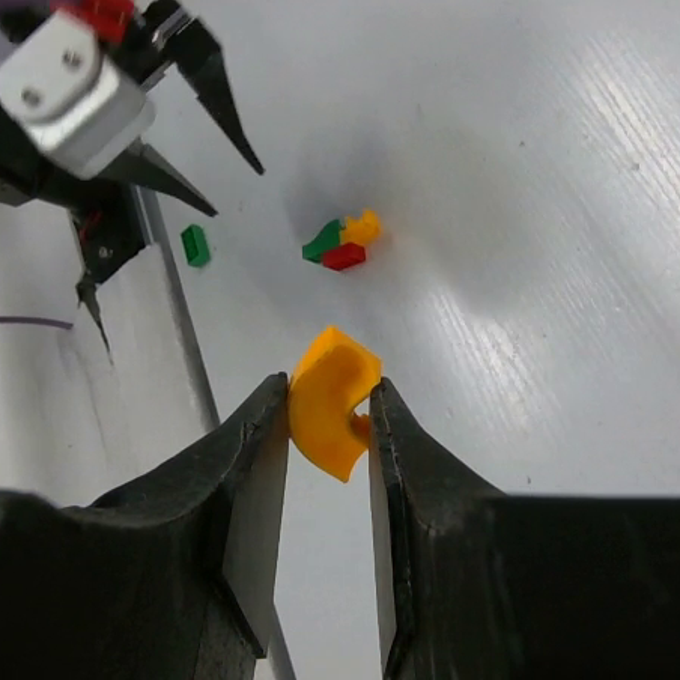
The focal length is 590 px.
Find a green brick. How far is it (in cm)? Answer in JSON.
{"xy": [193, 236], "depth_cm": 48.1}
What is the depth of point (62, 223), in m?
0.627
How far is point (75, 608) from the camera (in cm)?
4.4
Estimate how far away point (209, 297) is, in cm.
46.9
